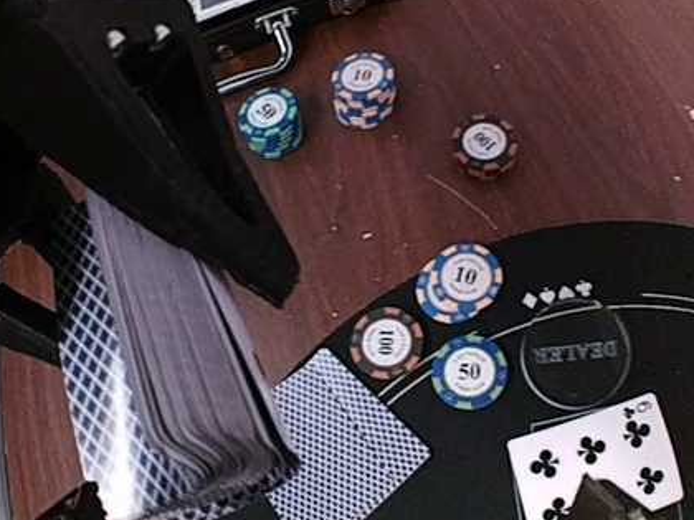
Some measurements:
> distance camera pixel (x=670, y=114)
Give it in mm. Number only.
324
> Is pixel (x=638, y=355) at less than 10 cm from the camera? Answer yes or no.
No.
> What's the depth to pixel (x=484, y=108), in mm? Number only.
354
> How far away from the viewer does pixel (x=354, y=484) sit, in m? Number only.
0.283
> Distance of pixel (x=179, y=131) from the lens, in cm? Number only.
12.5
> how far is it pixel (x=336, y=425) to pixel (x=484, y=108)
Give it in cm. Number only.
22.0
